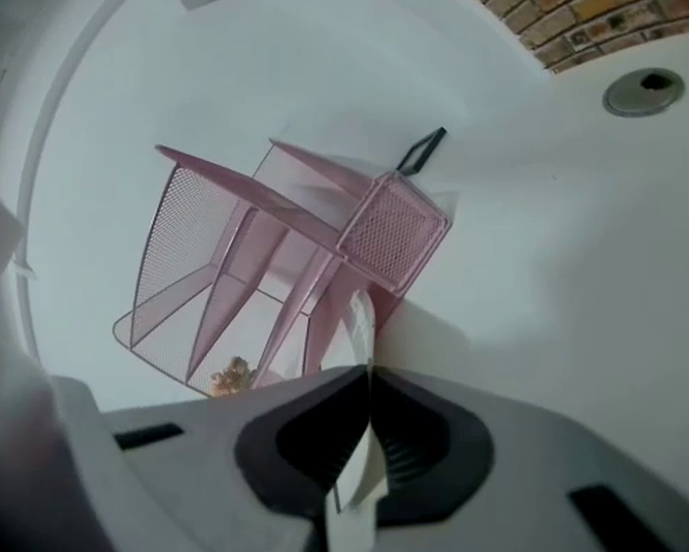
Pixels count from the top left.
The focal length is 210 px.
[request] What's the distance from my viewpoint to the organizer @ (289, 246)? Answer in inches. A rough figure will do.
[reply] Depth: 20 in.
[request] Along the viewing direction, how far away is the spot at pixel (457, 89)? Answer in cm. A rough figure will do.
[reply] Roughly 35 cm.
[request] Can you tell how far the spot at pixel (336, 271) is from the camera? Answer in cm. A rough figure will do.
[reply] Close to 49 cm.
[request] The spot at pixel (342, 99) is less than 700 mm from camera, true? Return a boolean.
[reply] true
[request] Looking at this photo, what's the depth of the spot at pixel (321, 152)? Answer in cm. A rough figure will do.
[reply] Somewhere near 46 cm.
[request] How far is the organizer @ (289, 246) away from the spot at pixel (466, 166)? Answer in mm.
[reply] Roughly 420 mm.
